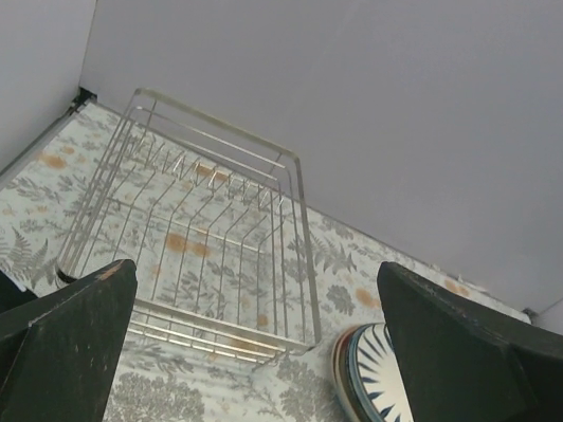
spatial distance the spot at x=113, y=249 to the spot at x=466, y=116 (cm): 64.1
estimated depth of the spot at x=425, y=152 (cm): 81.7
the spot at x=466, y=116 depth (from camera) (cm): 76.7
distance from camera to the spot at x=417, y=204 (cm): 89.4
nearer of the spot at x=113, y=249 and the spot at x=189, y=54: spot at x=113, y=249
straight-line distance the spot at x=417, y=204 to the spot at x=425, y=152 (cm): 12.6
the spot at x=547, y=157 depth from viewpoint (cm): 80.5
